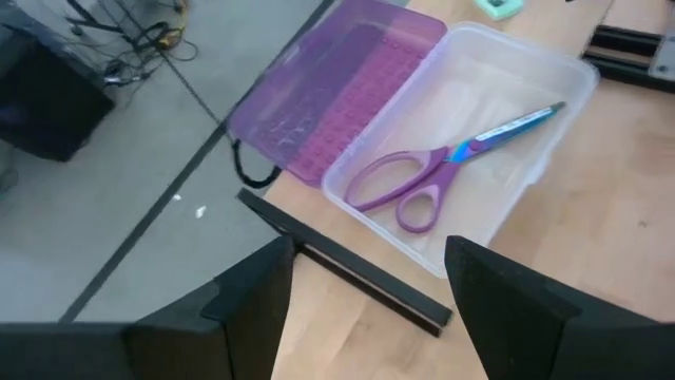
lateral offset of the scissors from the gripper fingers?
1. 76 millimeters to the right
2. 76 millimeters to the left
1
Approach-axis distance from fingertips to the scissors, please.
1. 352 millimeters
2. 188 millimeters
2
